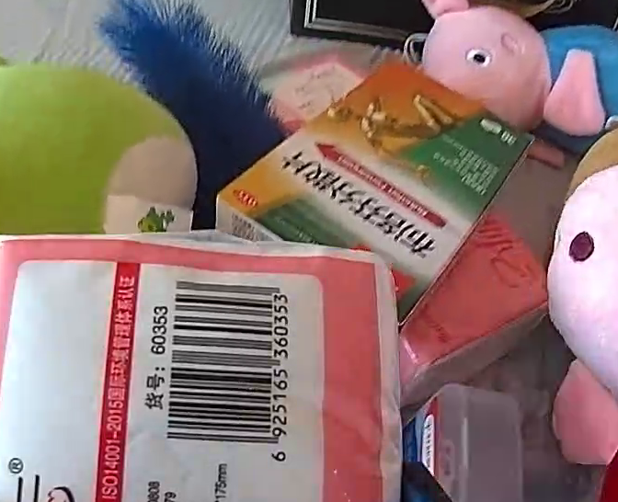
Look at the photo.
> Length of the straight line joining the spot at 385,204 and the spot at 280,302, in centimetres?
~12.0 centimetres
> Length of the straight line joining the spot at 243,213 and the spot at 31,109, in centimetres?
~8.8 centimetres
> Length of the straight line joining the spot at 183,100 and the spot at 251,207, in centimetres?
~10.9 centimetres
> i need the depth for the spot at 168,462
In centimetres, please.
~9.6 centimetres
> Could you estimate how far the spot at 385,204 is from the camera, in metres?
~0.223 metres
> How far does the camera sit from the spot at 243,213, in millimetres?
~209 millimetres
